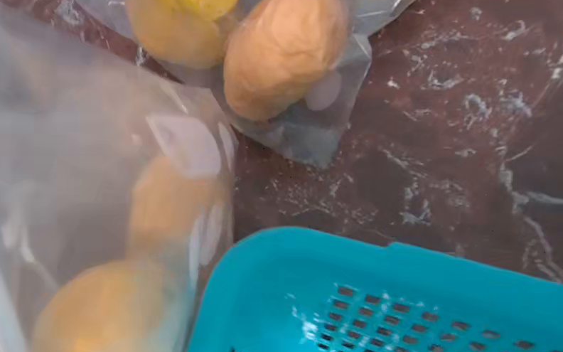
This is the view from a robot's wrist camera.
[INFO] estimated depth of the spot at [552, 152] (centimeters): 33.5
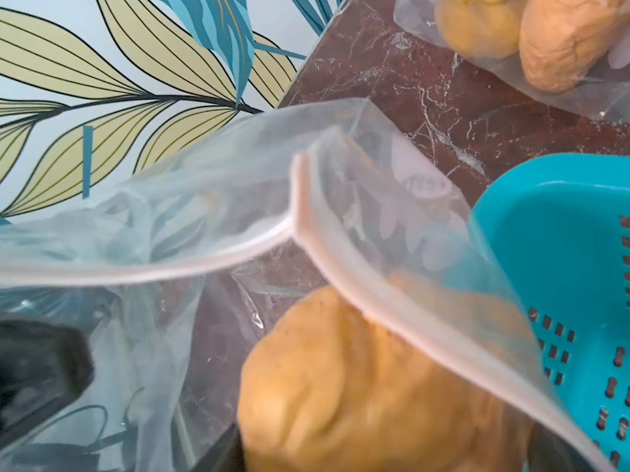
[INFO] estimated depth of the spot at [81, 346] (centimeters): 9.9
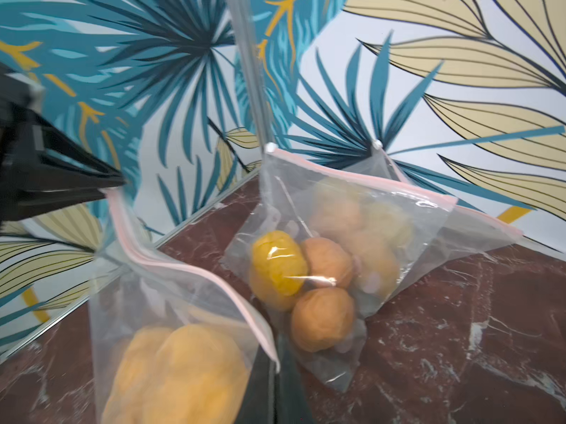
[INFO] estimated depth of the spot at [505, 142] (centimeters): 33.8
